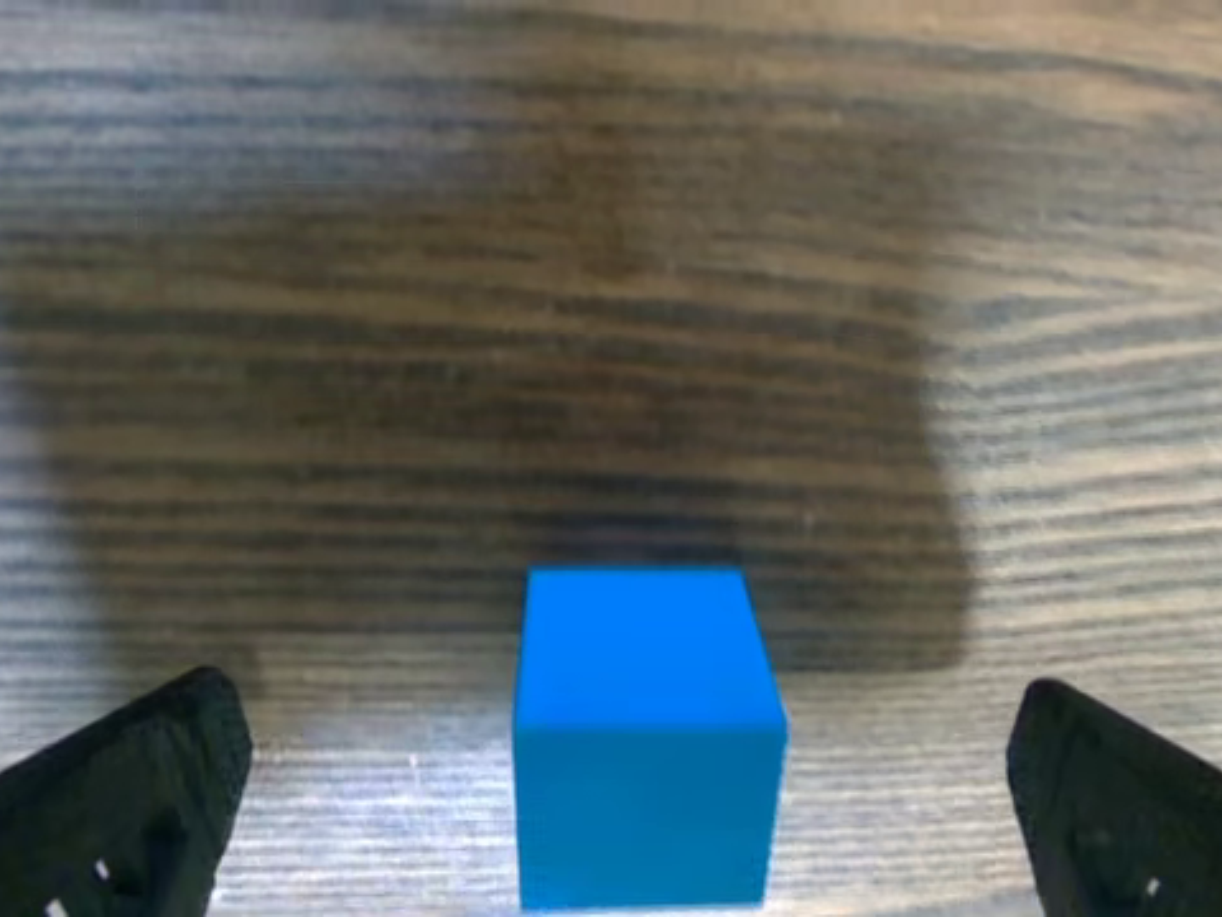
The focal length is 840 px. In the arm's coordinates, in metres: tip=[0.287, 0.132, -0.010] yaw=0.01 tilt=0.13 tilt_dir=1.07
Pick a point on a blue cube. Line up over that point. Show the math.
Blue cube: at (647, 727)
Spot straight below the gripper: (627, 722)
Offset right in the picture: about 0.000 m
Offset up in the picture: about 0.016 m
Picture right, in the arm's axes = (cos(yaw), sin(yaw)) = (cos(0.01), sin(0.01)) = (1.000, 0.010)
Picture up, in the arm's axes = (-sin(yaw), cos(yaw)) = (-0.010, 1.000)
Move = offset right * picture right + offset up * picture up = 0.000 * (1.000, 0.010) + 0.016 * (-0.010, 1.000) = (0.000, 0.016) m
Target = tip + move = (0.287, 0.132) + (0.000, 0.016) = (0.287, 0.148) m
Length of the move = sqrt(0.000^2 + 0.016^2) = 0.016 m
Already lined up (within 0.02 m)? 0.016 < 0.02, so yes
